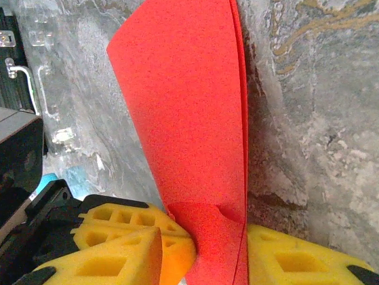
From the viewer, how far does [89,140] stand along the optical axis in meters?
0.28

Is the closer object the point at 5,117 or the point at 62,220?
the point at 5,117

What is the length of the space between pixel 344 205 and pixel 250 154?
3.6 cm

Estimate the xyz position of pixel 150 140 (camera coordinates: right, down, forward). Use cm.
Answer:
(-2.3, -0.1, 15.8)

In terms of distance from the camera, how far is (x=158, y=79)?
132mm

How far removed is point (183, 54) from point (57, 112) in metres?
0.33

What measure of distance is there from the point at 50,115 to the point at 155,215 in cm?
36.1

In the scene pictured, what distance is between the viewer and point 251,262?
0.08 m

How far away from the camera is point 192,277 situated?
0.16 metres

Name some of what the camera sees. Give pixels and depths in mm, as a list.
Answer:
- paper [190, 110]: 119 mm

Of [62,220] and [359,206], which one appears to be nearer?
[359,206]

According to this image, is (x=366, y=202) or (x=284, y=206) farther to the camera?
(x=284, y=206)

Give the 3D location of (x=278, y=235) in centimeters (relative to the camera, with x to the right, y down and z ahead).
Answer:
(2.7, 2.8, 8.0)

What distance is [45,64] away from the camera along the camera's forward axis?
14.68 inches

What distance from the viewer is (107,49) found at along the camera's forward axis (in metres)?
0.17

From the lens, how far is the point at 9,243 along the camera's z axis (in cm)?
13.8

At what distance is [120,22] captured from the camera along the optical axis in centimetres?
16.0

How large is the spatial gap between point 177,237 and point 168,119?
64mm
